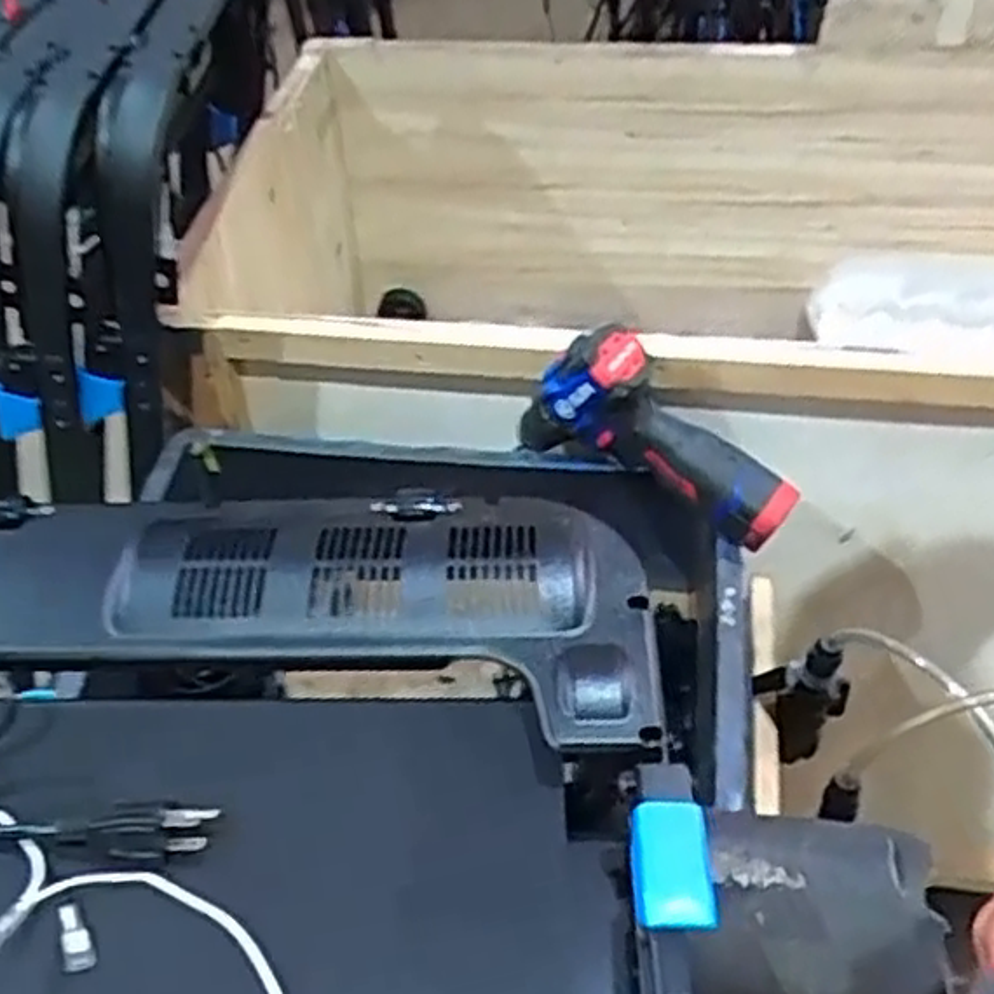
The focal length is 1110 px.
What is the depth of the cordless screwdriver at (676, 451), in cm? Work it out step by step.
Edges: (541, 378), (800, 495)
Physical span parallel to the image plane ≈ 21.4 cm
Span in pixels = √((800 - 541)² + (495 - 378)²) = 284 px
Depth = focal length · physical span / span in pixels = 1110 · 21.4 / 284 = 83.6 cm
